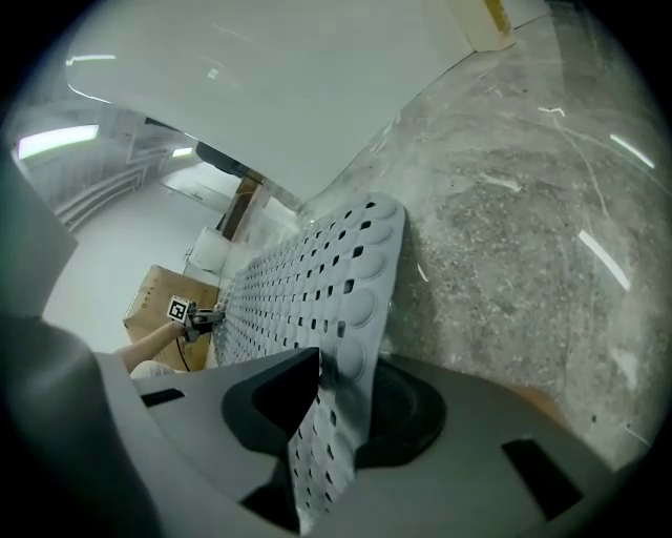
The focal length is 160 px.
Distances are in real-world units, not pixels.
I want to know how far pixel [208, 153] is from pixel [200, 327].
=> 1.65 metres
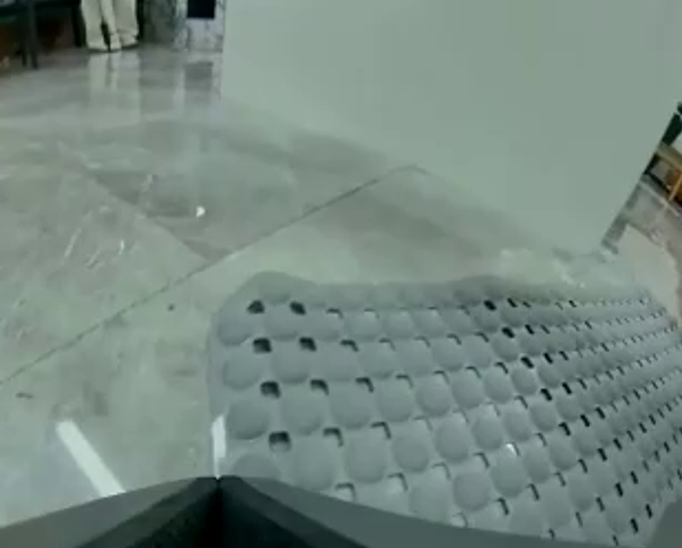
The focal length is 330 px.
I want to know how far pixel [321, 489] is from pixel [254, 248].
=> 0.19 metres
